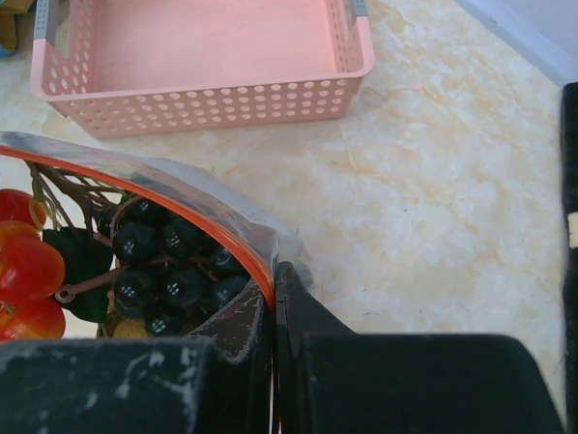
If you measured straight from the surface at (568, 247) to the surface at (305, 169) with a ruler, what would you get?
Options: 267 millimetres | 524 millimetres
267 millimetres
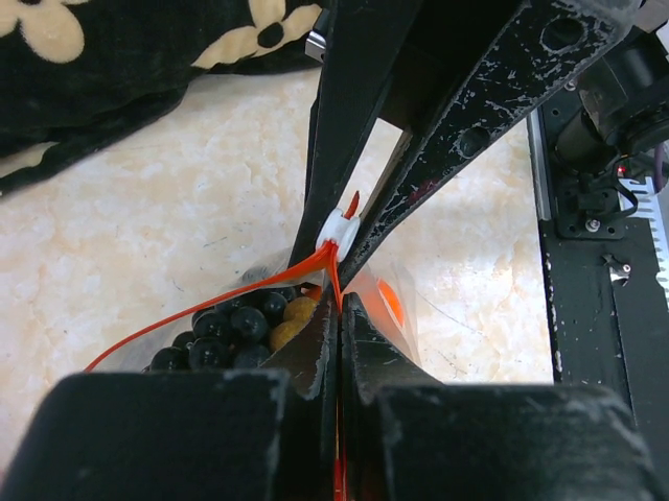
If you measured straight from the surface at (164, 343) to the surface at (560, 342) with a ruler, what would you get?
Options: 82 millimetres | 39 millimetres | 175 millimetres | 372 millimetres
372 millimetres
